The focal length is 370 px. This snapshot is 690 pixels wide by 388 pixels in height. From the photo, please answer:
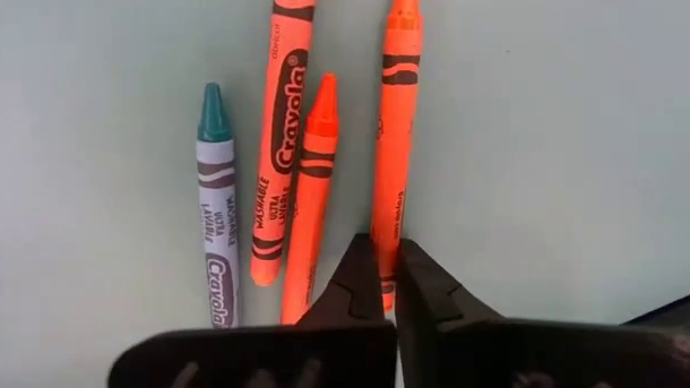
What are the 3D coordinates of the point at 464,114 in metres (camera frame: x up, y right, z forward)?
(0.019, 0.028, 0.087)

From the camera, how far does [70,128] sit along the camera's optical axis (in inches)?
3.15

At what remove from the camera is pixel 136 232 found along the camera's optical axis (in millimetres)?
93

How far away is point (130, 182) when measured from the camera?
87 millimetres

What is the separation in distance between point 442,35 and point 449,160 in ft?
0.096

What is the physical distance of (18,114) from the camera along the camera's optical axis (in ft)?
0.254

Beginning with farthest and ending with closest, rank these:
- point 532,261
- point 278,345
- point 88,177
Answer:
point 532,261, point 88,177, point 278,345

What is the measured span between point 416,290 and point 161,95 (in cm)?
6.8

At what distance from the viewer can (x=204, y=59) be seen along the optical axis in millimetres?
77

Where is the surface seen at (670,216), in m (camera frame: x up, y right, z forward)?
(-0.007, 0.097, 0.107)

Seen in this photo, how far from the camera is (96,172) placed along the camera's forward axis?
8.5 centimetres

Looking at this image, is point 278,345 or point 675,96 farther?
point 675,96

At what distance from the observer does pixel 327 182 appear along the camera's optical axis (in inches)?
3.47

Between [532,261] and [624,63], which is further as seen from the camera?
[532,261]

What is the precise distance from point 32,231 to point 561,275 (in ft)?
0.478

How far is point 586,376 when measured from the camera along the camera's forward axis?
3.8cm

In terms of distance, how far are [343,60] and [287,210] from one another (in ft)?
0.131

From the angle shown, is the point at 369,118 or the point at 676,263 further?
the point at 676,263

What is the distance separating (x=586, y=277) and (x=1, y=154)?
15.8 centimetres

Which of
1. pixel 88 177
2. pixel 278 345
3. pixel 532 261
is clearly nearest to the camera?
pixel 278 345

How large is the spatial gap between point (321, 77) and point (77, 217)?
0.069m

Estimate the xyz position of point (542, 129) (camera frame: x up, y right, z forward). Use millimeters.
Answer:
(16, 49, 91)

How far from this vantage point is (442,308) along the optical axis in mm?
66
